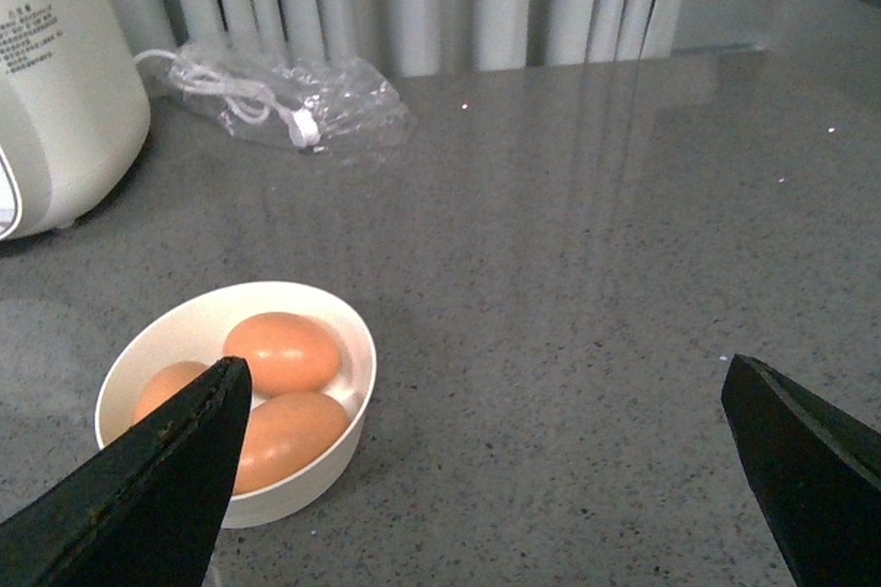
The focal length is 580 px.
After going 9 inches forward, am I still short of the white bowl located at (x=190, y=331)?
No.
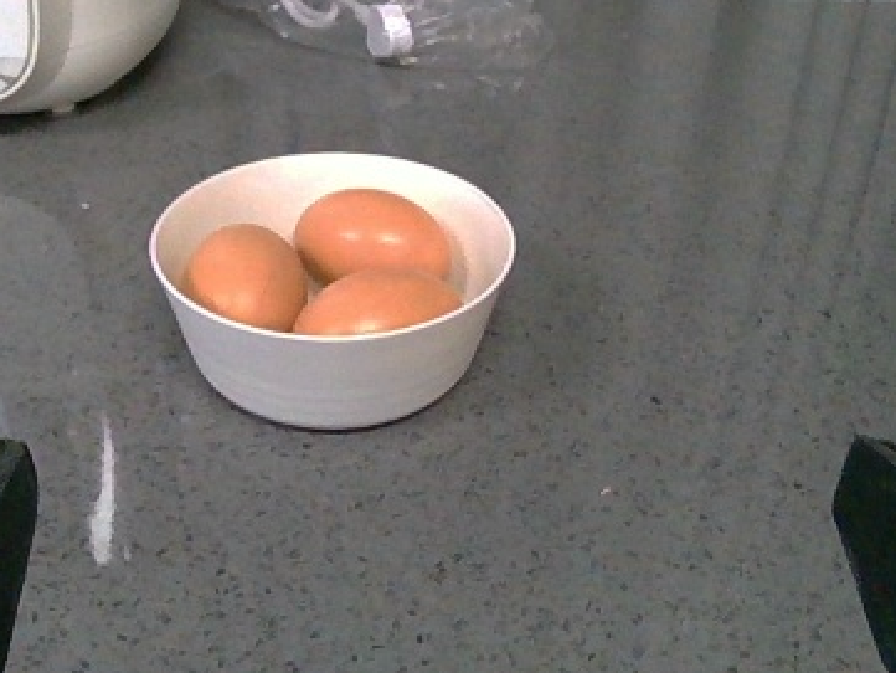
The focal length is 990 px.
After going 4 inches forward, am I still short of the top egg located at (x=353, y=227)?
Yes.
